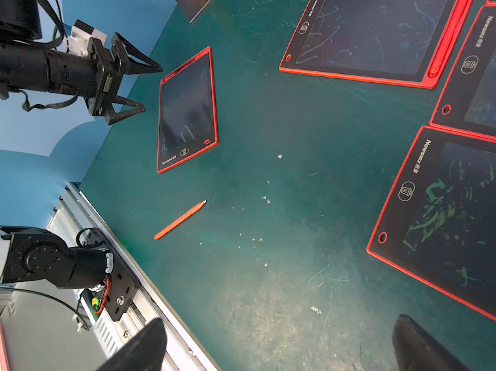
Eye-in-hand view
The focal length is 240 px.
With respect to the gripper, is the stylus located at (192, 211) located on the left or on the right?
Should be left.
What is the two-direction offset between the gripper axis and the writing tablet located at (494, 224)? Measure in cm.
The gripper should go 19.5 cm to the right and 2.8 cm down.
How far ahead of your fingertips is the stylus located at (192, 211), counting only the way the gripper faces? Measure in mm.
The stylus located at (192, 211): 281 mm.
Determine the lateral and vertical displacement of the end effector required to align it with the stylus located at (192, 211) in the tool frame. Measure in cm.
The alignment correction needed for the stylus located at (192, 211) in the gripper frame is 14.1 cm to the left and 10.2 cm down.
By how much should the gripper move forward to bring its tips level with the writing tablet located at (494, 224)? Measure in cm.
12.5 cm.
